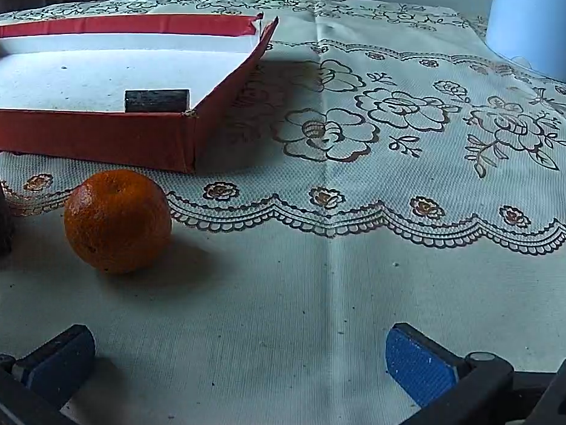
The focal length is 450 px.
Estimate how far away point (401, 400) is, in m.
0.13
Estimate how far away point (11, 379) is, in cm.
7.9
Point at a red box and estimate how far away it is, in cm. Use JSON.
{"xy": [51, 68], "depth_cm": 36.4}
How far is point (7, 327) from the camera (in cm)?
15.8
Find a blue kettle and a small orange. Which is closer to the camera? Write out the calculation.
Blue kettle: at (552, 23), depth ≈ 35.5 cm
Small orange: at (115, 218), depth ≈ 16.4 cm
Depths: 16.4 < 35.5
Answer: small orange
